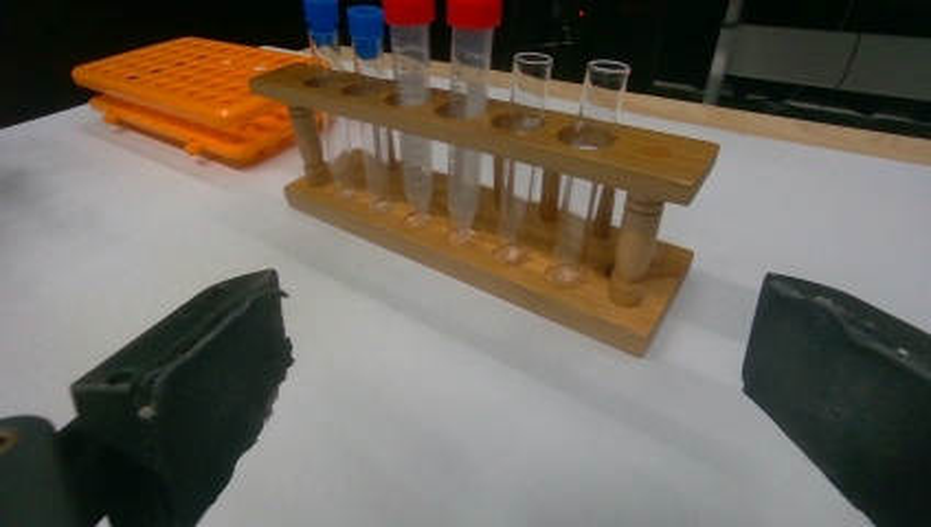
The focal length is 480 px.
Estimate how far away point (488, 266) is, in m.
0.236
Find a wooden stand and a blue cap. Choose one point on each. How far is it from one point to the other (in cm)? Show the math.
Wooden stand: pixel (651, 163), depth ≈ 16.4 cm
Blue cap: pixel (367, 38), depth ≈ 21.7 cm
Gap in the image plane ≈ 12.8 cm
Depth gap = 21.7 - 16.4 = 5.3 cm
Distance = √(gap in the image plane² + depth gap²) = √(12.8² + 5.3²) = 13.9 cm
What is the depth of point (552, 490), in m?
0.164
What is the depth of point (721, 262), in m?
0.250
